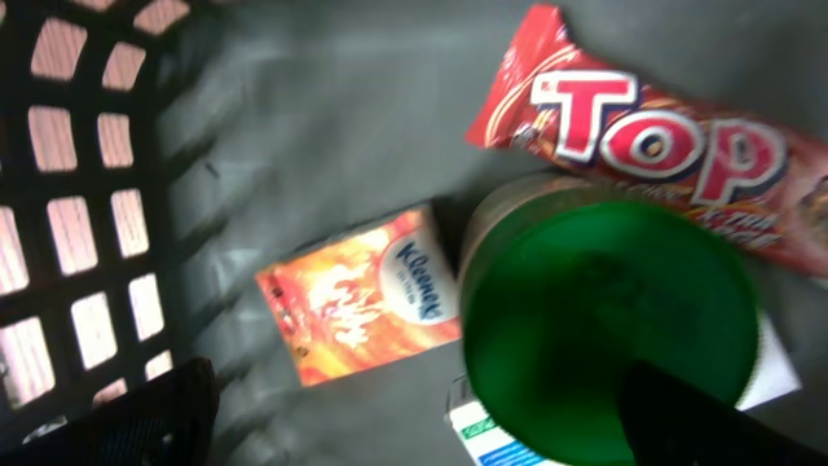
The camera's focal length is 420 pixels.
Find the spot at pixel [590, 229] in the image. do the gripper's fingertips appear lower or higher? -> In the image, the gripper's fingertips appear lower than the spot at pixel [590, 229].
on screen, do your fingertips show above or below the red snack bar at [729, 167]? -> The fingertips appear below the red snack bar at [729, 167] in the image.
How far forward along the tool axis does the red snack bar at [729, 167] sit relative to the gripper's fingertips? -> 66 millimetres.
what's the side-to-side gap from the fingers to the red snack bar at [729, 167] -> Estimate: 106 millimetres right.
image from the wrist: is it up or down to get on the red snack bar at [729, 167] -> Should be up.
